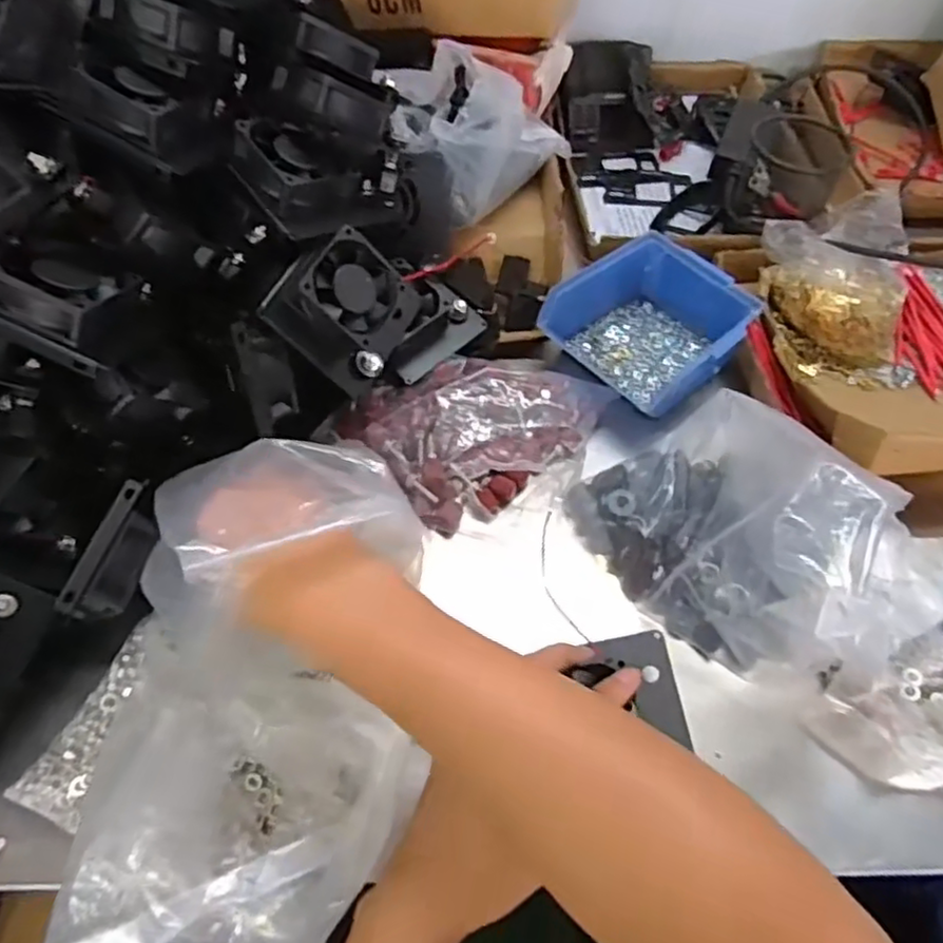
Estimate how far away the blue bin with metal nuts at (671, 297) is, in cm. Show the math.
Edge pixels: (584, 268), (718, 373)
Physical size ≈ 13.8 cm
Apparent size = sqrt((718 - 584)^2 + (373 - 268)^2) = 170 px
Focal length ≈ 690 px
Depth = focal length * physical size / apparent size = 690 * 13.8 / 170 = 56.0 cm
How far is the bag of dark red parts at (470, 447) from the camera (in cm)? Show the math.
Edge pixels: (422, 524), (603, 388)
Physical size ≈ 16.6 cm
Apparent size = sqrt((603 - 422)^2 + (524 - 388)^2) = 226 px
Depth = focal length * physical size / apparent size = 690 * 16.6 / 226 = 50.7 cm
